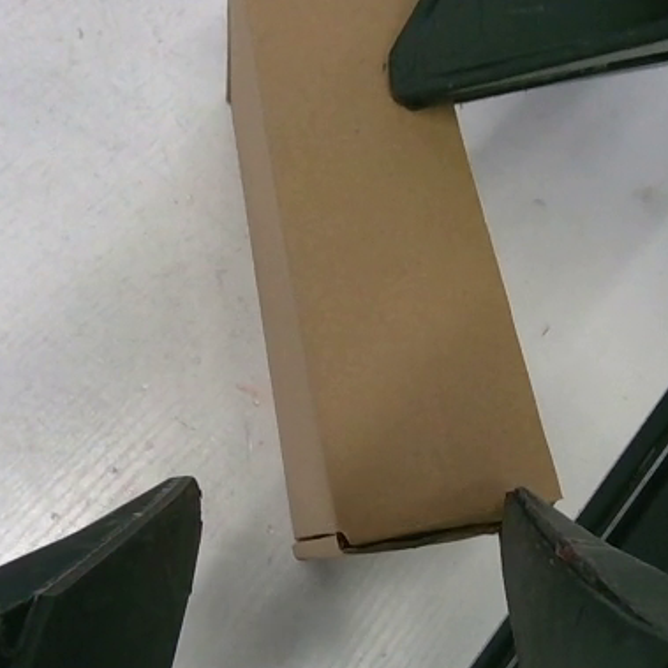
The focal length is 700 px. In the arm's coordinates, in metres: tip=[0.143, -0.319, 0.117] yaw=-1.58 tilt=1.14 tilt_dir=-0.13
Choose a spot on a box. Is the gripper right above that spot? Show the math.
Box: at (411, 429)
Spot straight below the gripper: (346, 500)
Gap right in the image: about 0.014 m
Gap up in the image: about 0.016 m
Image right, in the arm's axes = (cos(yaw), sin(yaw)) = (cos(-1.58), sin(-1.58)) = (-0.009, -1.000)
Image up, in the arm's axes = (-sin(yaw), cos(yaw)) = (1.000, -0.009)
Move = gap right * image right + gap up * image up = 0.014 * (-0.009, -1.000) + 0.016 * (1.000, -0.009) = (0.016, -0.014) m
Target = tip + move = (0.143, -0.319) + (0.016, -0.014) = (0.159, -0.333) m
Distance to move = sqrt(0.016^2 + (-0.014)^2) = 0.021 m
Lined up (within 0.02 m)? 0.021 >= 0.02, so no
